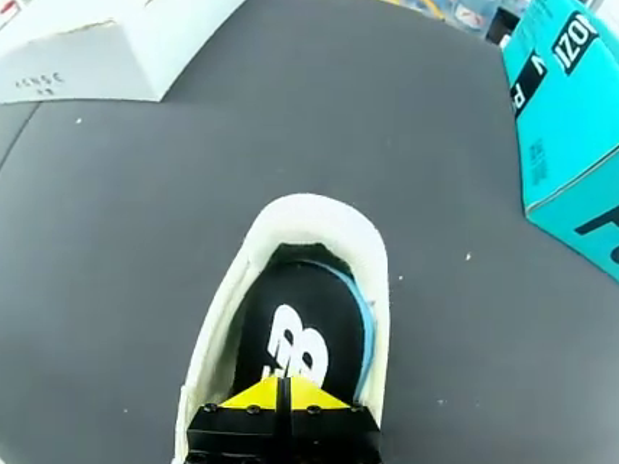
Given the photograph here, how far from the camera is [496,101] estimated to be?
279mm

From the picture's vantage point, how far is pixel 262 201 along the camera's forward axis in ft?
0.719

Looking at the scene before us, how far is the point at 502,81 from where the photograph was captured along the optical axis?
29.6cm

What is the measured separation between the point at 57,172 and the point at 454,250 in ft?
1.203

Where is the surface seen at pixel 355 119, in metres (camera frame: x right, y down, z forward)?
(0.040, -0.097, 0.250)

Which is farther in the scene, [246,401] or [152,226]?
[152,226]

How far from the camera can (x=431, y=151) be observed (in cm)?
24.4

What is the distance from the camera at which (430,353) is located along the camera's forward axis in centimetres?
18.8

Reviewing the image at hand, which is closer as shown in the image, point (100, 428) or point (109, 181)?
point (100, 428)

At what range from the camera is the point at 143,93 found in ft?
0.788

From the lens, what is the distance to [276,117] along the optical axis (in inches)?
9.71

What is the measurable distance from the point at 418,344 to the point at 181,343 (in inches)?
6.36

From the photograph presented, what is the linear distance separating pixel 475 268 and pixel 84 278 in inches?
12.03

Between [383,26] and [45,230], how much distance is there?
0.429 metres

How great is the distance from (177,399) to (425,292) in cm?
18.7

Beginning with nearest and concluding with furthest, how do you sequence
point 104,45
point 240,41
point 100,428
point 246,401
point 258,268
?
1. point 246,401
2. point 258,268
3. point 100,428
4. point 104,45
5. point 240,41

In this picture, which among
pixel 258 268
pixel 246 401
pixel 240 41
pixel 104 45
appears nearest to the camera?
pixel 246 401

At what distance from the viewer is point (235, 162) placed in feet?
0.754

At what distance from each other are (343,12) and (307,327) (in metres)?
0.380

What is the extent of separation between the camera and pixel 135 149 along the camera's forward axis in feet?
0.763

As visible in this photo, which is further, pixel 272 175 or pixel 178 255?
pixel 272 175

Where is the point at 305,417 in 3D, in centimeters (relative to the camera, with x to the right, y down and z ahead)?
(0.0, 5.4, 7.9)

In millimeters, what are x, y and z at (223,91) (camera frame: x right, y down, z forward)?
(-77, -132, 256)
